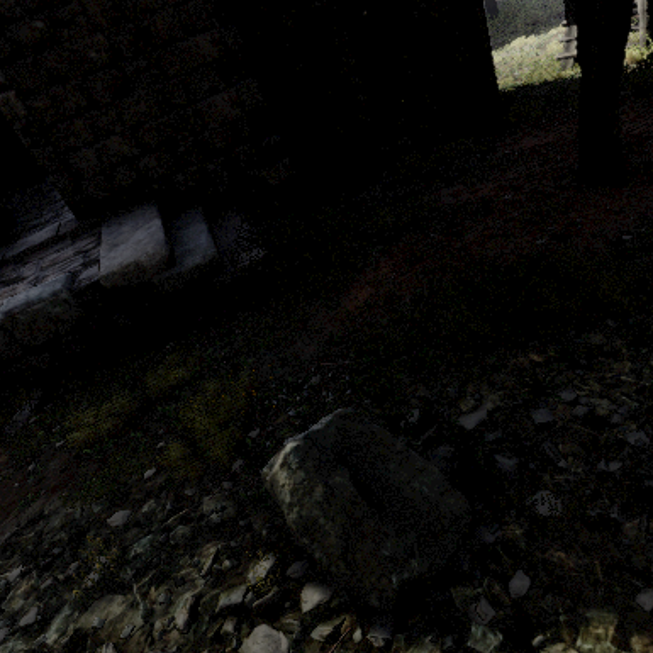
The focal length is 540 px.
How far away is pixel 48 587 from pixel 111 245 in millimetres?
4559

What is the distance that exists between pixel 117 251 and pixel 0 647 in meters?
4.55

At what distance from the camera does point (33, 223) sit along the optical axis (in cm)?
1014

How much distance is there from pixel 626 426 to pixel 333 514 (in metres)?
1.98

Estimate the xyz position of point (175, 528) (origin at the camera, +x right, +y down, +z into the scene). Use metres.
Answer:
(-1.05, 1.44, 4.17)

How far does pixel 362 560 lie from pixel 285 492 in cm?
52

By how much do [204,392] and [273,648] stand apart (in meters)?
2.97

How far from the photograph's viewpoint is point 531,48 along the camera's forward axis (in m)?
16.8

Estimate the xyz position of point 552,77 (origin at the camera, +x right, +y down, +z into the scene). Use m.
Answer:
(5.35, -5.90, 11.93)

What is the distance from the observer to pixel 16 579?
14.4 feet

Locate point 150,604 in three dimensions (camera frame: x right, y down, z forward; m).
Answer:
(-1.07, 1.73, 3.67)

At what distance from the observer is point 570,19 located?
513 inches

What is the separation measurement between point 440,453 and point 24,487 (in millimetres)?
3920

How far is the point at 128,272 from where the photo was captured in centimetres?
684

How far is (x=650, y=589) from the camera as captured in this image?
2.51 m

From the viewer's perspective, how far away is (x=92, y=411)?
6.21 meters

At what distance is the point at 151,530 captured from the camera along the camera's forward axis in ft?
13.9

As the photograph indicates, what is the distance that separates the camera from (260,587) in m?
3.33
